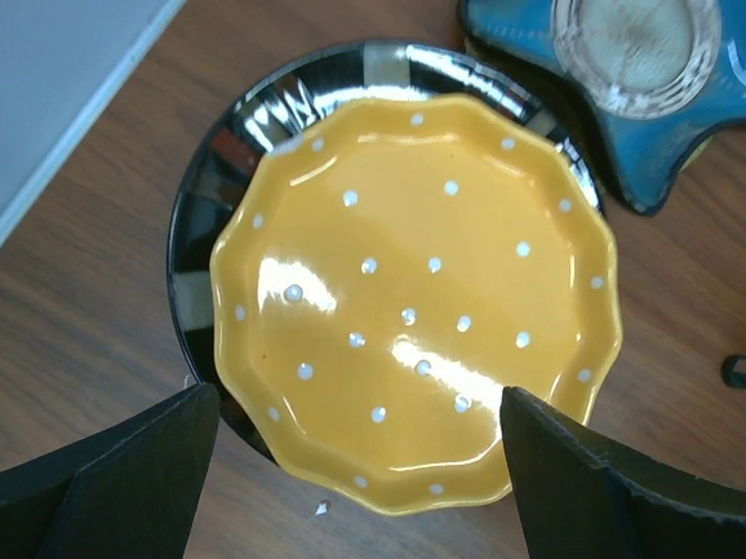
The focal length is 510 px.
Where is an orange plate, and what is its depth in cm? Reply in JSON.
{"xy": [413, 258], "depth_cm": 24.5}
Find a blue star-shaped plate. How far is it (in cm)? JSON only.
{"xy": [666, 71], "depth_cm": 28.9}
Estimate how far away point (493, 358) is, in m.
0.250
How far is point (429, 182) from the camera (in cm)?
24.7
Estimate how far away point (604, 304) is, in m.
0.249
